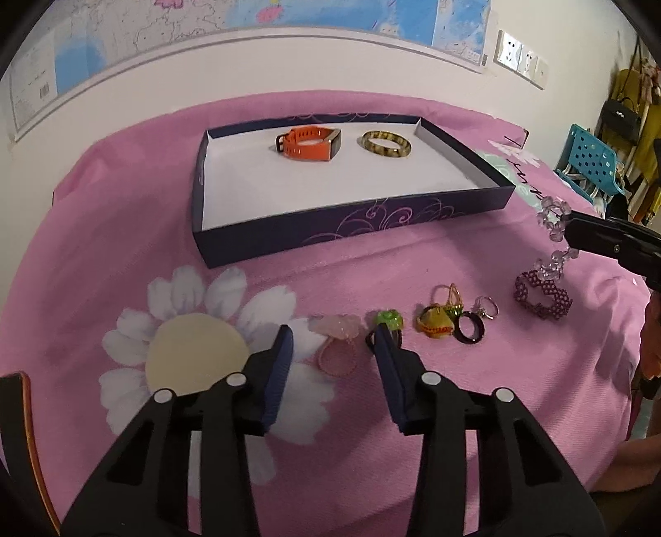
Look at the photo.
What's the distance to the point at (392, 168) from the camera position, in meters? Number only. 0.251
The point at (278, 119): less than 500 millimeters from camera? Yep.
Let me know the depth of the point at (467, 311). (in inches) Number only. 5.7
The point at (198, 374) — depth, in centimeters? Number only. 10.9
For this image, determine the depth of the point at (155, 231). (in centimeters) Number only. 17.0
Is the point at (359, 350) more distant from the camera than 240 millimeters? Nope.
